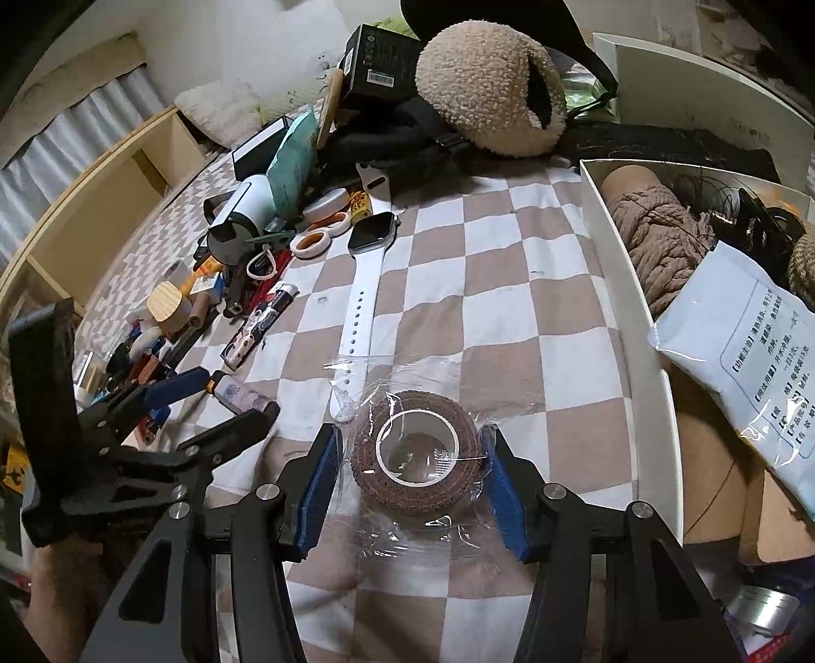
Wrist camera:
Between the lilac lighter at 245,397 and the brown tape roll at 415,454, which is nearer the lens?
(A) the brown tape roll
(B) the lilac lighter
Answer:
A
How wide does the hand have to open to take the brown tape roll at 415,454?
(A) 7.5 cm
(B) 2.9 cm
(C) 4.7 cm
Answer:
C
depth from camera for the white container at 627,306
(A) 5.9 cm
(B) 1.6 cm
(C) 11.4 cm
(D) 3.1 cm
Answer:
C
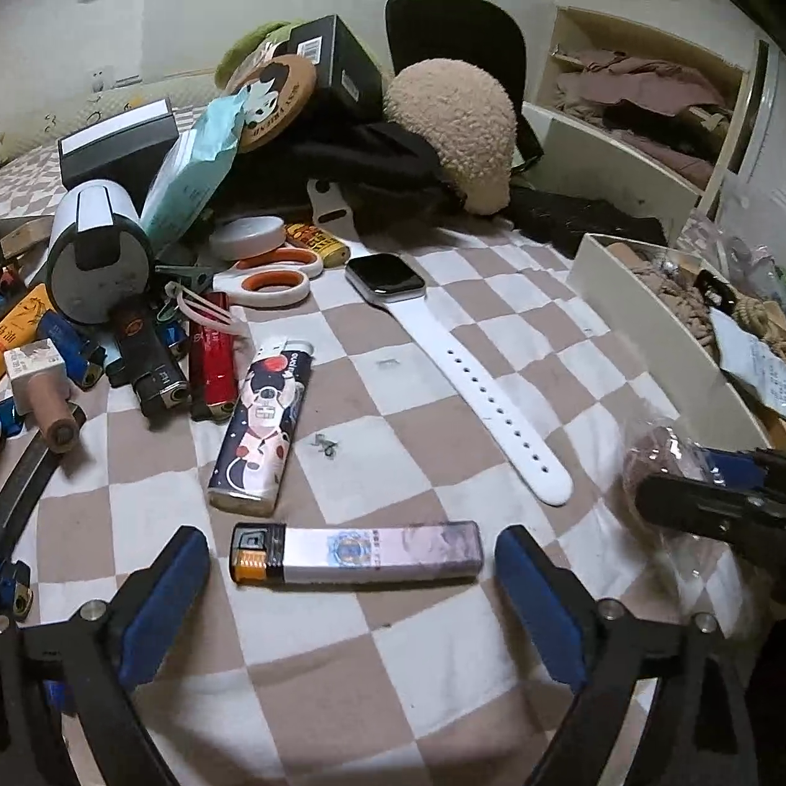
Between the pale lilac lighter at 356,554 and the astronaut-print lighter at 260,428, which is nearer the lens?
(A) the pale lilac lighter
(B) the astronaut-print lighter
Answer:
A
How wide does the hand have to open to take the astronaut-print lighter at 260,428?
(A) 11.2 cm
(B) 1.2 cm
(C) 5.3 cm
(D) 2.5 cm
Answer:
D
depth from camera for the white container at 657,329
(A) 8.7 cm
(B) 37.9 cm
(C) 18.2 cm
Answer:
C
